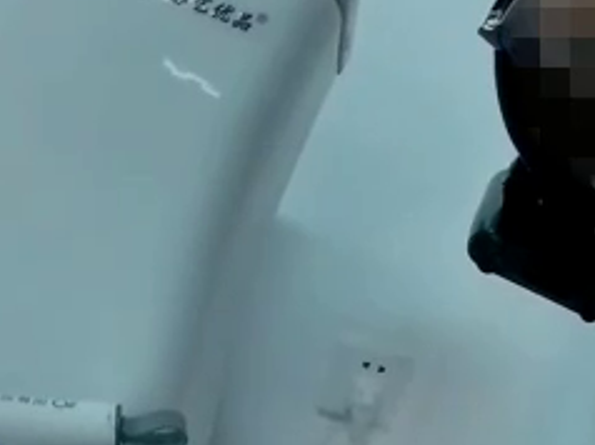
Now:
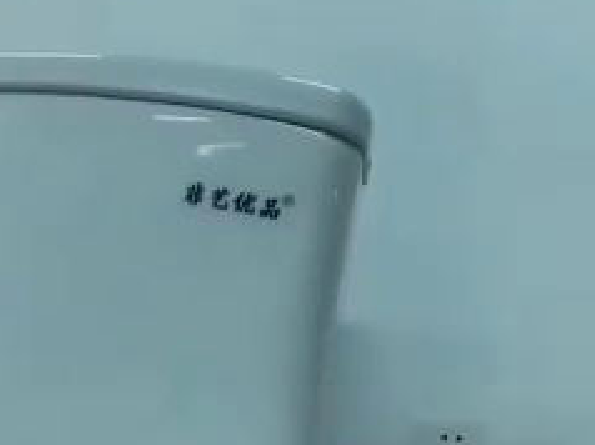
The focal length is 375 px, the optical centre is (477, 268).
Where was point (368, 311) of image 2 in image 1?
[312, 212]
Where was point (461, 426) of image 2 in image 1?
[384, 357]
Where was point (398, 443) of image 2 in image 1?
[318, 361]
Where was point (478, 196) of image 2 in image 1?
[449, 133]
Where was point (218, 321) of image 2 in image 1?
[164, 108]
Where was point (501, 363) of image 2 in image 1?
[438, 302]
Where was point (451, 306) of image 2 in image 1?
[399, 231]
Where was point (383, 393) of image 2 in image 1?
[313, 304]
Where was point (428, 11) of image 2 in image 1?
out of view
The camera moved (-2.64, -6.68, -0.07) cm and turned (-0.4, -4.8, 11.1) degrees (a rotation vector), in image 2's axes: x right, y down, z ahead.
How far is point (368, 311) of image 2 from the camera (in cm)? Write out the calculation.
Same point in image 1: (312, 212)
Lens distortion: too large to triangulate
Estimated depth ≈ 36.3 cm
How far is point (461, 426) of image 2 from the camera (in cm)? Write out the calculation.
Same point in image 1: (384, 357)
Lens distortion: too large to triangulate
Estimated depth ≈ 39.1 cm
